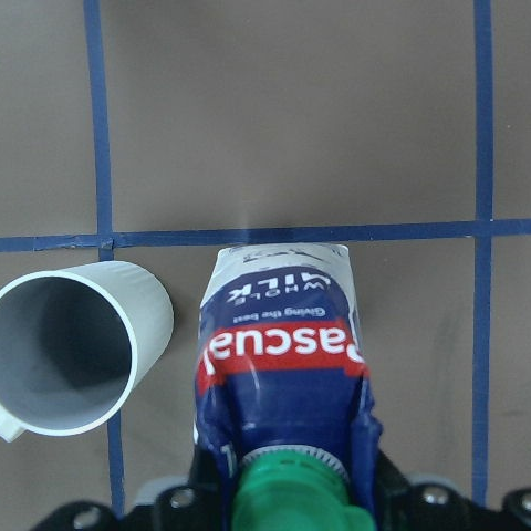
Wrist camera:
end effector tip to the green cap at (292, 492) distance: 0.042 m
